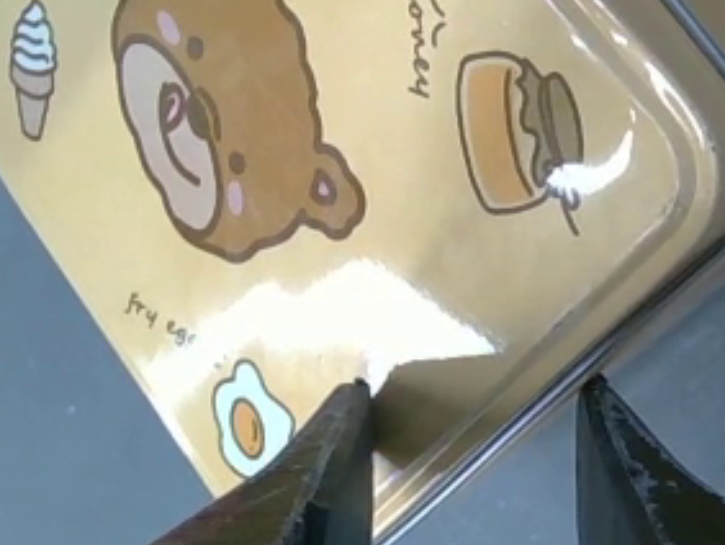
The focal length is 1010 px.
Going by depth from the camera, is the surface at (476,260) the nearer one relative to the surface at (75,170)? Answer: yes
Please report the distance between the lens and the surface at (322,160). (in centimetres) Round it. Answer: 15
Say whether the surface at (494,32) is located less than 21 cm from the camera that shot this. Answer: yes
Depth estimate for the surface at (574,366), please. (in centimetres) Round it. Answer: 13
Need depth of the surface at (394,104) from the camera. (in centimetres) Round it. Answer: 13
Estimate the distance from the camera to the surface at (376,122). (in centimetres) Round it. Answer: 14
